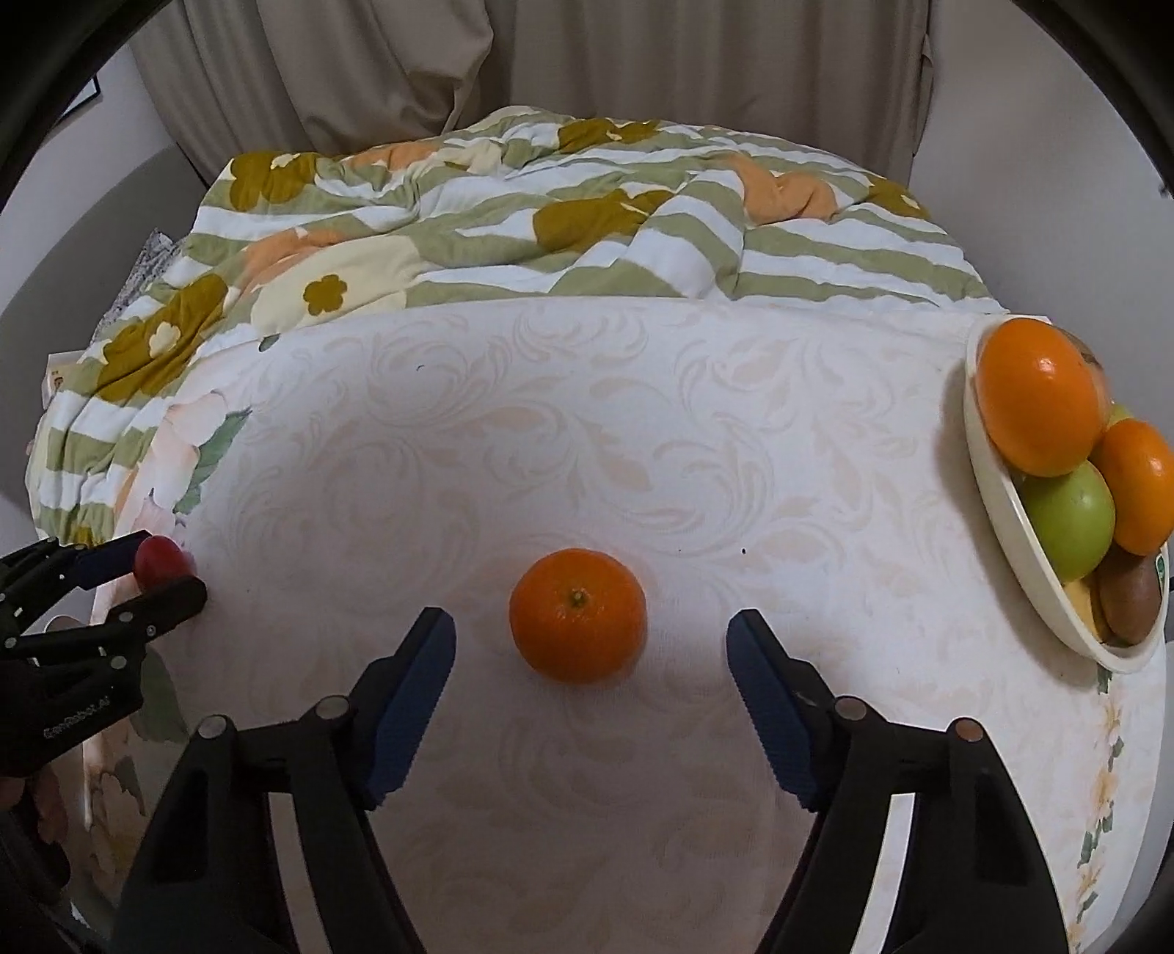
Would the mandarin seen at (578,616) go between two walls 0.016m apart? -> no
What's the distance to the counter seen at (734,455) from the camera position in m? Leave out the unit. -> 0.16
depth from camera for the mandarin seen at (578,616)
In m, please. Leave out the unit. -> 0.11
